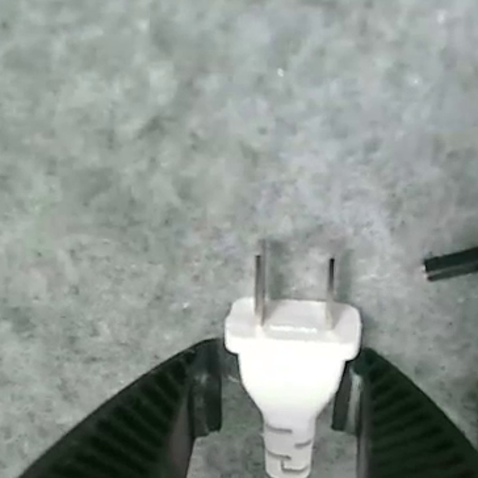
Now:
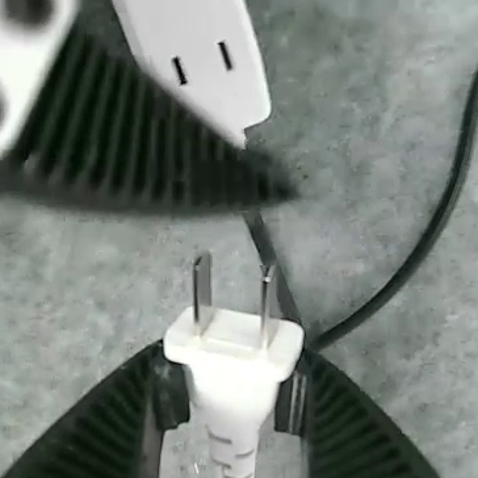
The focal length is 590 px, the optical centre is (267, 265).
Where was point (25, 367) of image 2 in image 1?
[13, 117]
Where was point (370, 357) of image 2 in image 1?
out of view
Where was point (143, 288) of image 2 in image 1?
[248, 35]
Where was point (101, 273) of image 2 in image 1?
out of view
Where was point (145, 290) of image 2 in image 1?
[249, 41]
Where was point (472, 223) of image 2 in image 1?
out of view
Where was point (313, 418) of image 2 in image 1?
on the gripper
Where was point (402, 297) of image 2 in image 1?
out of view
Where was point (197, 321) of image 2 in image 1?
moved
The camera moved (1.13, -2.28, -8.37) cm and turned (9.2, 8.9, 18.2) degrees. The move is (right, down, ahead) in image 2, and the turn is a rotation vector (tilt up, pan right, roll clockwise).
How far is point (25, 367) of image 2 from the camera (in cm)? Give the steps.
Match in image 1: (13, 117)
Lens distortion: small
With the camera's turn undone = (13, 117) rotated by (-9.2, -8.9, -18.2) degrees = (-120, 312)
Disparity in x = -120 − 25 = -145 px
Pixels from centre = -120 − 267 = -387 px
Depth = (focal length × move right − pixels from centre × move ahead) / disparity = (590 × 1.13 − (-387) × (-8.37)) / (-145) = (666.7 − 3239.19) / (-145) = -2572.49 / (-145) = 17.7 cm
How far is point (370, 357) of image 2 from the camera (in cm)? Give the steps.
Match in image 1: out of view, so can't triangulate
Estimated depth ≈ 20.2 cm
